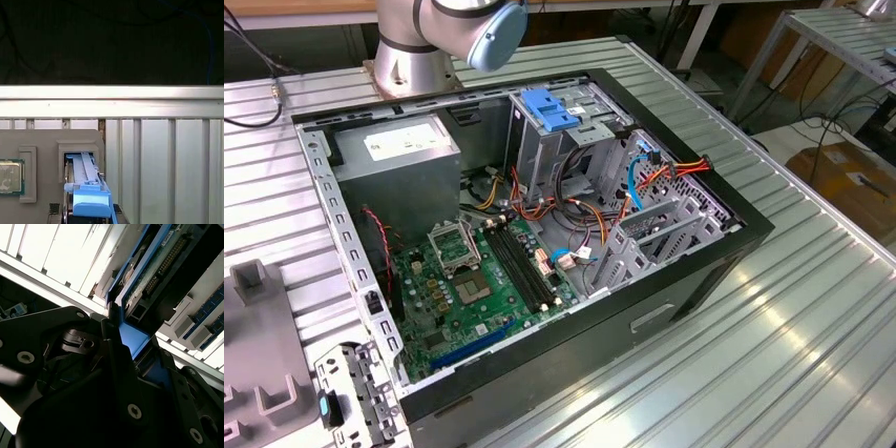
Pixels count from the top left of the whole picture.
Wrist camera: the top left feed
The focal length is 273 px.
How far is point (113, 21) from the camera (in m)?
1.137
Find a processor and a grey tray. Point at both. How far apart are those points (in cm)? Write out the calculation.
Processor: pixel (5, 176), depth ≈ 28.2 cm
Grey tray: pixel (39, 141), depth ≈ 29.6 cm
Gap in the image plane ≈ 4.8 cm
Depth gap = 29.6 − 28.2 = 1.4 cm
Distance = √(gap in the image plane² + depth gap²) = √(4.8² + 1.4²) = 5.0 cm
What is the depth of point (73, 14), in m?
1.130
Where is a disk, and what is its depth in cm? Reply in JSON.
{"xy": [83, 174], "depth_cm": 18.4}
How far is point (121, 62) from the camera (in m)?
1.142
